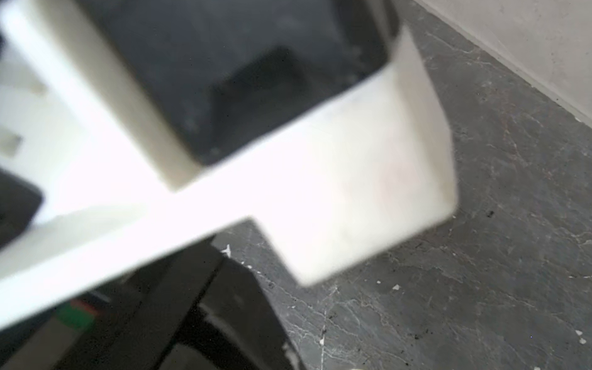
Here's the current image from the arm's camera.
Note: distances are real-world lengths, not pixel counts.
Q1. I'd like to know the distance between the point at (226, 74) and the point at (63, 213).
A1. about 0.05 m

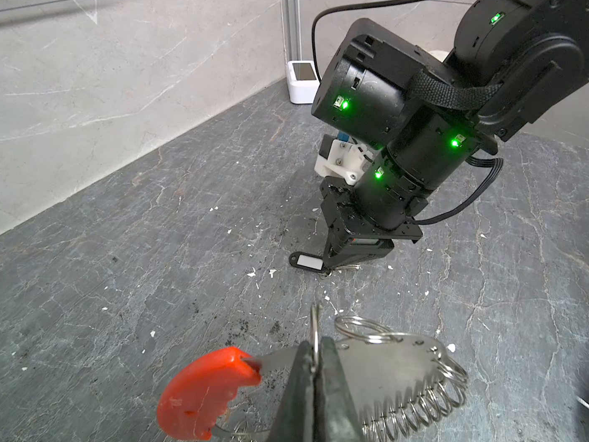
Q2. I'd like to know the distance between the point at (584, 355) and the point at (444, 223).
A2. about 0.18 m

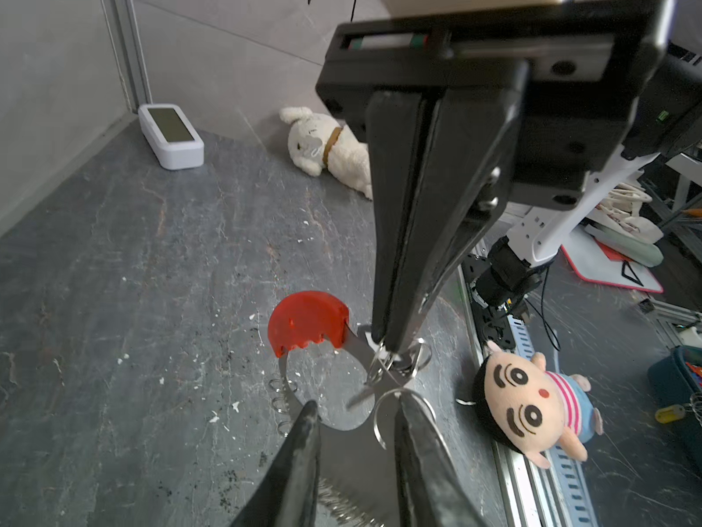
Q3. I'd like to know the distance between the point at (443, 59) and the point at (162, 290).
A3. about 0.46 m

